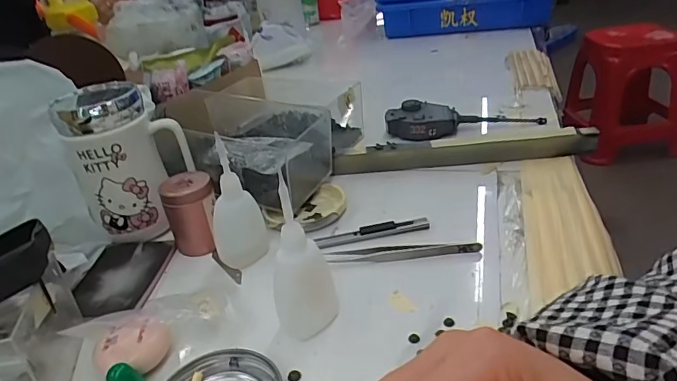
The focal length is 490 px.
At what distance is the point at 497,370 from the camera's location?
0.150m

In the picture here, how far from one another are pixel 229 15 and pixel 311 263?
827 millimetres

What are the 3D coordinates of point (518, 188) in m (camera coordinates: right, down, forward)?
(0.172, -0.002, 0.468)

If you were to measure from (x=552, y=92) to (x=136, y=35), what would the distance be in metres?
0.623

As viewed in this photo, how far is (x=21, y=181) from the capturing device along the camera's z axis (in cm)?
45.5

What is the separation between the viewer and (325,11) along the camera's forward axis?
1358 millimetres

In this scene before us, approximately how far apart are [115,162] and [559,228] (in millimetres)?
380

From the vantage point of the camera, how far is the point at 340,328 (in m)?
0.341

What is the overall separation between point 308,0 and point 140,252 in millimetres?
1010

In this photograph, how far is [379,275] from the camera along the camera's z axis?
1.266 feet

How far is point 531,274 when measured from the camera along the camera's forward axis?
0.363m

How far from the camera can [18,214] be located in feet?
1.493

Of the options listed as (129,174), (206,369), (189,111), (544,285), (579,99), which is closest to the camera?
(206,369)

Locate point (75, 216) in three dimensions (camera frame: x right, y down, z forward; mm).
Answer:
(-244, 24, 451)

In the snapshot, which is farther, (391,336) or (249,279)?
(249,279)

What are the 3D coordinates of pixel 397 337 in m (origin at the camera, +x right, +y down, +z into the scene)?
(0.040, 0.099, 0.329)

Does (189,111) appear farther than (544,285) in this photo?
Yes

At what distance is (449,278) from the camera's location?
377 millimetres

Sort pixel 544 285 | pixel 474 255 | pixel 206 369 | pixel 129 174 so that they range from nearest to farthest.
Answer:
pixel 206 369, pixel 544 285, pixel 474 255, pixel 129 174

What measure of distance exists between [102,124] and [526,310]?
36.9 centimetres

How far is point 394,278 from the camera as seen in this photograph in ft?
1.247

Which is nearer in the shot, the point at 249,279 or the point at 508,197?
the point at 249,279
